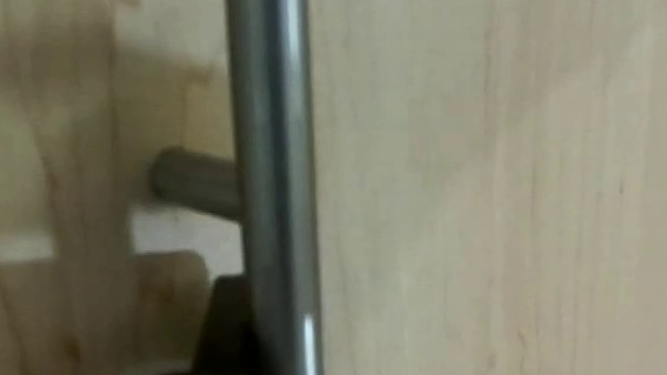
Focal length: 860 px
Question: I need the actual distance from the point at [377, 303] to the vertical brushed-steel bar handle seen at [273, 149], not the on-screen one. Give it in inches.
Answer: 4.8in.

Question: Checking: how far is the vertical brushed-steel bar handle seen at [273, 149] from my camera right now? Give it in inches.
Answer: 5.0in.

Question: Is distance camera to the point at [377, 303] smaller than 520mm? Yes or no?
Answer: Yes.

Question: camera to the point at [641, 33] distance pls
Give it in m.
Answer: 0.293m.

